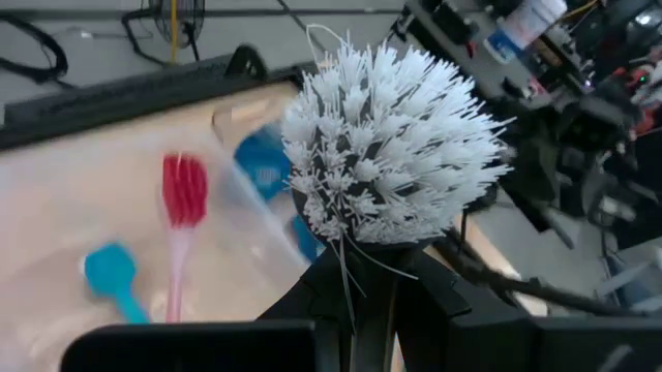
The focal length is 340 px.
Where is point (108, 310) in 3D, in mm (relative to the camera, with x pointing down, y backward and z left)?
(111, -304, 207)

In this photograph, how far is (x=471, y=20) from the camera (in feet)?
2.990

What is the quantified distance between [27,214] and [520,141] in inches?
19.77

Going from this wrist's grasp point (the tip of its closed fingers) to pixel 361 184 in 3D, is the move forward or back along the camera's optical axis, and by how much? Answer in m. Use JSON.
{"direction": "back", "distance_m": 0.034}

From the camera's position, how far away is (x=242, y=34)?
2.055 metres

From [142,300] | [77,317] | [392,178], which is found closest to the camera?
[392,178]

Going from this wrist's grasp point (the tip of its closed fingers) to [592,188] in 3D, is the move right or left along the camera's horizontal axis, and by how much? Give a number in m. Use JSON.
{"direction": "right", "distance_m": 0.251}

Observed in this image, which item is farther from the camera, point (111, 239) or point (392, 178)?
point (111, 239)

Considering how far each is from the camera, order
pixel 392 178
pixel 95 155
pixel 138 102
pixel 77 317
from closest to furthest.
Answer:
pixel 392 178 → pixel 77 317 → pixel 95 155 → pixel 138 102

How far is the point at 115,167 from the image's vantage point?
1.233 feet

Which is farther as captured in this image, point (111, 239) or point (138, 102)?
point (138, 102)

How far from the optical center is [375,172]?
0.075 meters

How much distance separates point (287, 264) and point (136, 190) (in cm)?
19.7

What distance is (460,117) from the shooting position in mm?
79

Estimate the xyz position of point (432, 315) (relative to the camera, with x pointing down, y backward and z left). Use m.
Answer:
(0.025, -0.065, -0.019)

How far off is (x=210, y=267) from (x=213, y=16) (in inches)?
81.41

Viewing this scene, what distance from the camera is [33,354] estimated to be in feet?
0.863

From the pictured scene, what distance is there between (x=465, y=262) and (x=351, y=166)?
60.1 cm

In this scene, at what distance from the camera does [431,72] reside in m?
0.077

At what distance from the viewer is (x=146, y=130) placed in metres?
0.422

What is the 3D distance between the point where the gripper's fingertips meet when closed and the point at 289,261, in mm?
341

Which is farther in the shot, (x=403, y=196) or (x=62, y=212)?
(x=62, y=212)

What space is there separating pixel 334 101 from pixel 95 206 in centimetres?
36.8

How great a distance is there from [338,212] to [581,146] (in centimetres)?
40.5

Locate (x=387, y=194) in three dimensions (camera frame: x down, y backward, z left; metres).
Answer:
(0.001, -0.076, -0.012)

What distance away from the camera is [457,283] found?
0.235 ft

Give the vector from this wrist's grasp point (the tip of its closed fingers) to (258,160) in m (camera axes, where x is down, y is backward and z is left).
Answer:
(-0.052, -0.269, 0.095)
